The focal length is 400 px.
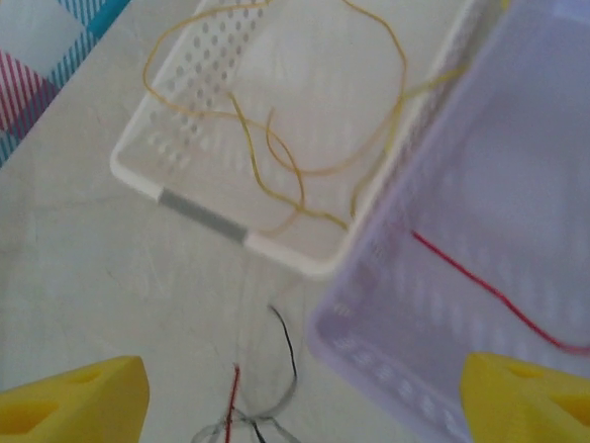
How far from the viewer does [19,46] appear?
0.48 meters

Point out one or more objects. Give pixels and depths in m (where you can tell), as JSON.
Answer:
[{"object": "lavender basket", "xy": [383, 366]}, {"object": "white basket", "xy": [138, 168], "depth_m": 0.337}]

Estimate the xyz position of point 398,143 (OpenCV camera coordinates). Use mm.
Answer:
(64, -48, 245)

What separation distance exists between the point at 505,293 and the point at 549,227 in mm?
57

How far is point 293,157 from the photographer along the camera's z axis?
35.8cm

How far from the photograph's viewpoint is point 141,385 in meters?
0.09

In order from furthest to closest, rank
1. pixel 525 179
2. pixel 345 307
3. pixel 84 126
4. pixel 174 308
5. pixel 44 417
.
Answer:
pixel 84 126, pixel 174 308, pixel 525 179, pixel 345 307, pixel 44 417

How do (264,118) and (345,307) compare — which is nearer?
(345,307)

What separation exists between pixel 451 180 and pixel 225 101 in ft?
0.75

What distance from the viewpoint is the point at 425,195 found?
30.7 cm

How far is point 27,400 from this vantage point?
0.07m

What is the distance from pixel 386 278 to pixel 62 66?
513 millimetres

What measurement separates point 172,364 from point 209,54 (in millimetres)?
279

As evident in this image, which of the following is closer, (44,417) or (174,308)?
(44,417)

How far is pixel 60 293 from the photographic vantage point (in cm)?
40.2

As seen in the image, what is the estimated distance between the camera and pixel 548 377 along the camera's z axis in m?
0.08

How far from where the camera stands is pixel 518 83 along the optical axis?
31.4 cm

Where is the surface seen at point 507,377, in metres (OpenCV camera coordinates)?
(0.041, 0.030, 0.076)
